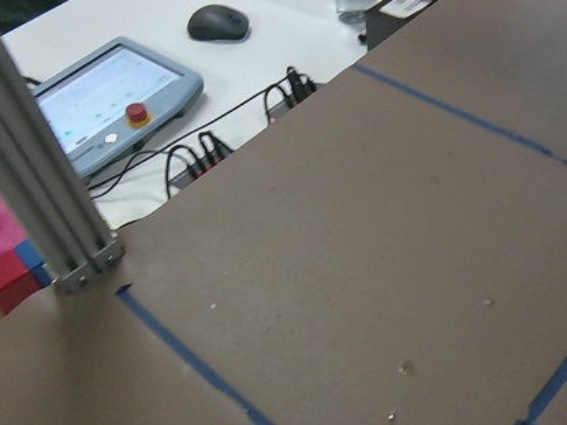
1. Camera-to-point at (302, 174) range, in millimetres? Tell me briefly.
Around 607 mm.
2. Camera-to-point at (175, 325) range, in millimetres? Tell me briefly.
Around 541 mm.
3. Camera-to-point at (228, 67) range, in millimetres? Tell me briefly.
Around 861 mm.
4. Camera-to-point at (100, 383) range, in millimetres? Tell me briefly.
Around 526 mm.
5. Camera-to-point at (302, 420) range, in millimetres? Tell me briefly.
Around 465 mm.
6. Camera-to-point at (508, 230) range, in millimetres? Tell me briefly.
Around 515 mm.
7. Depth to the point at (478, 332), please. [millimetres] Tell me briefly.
Roughly 471 mm.
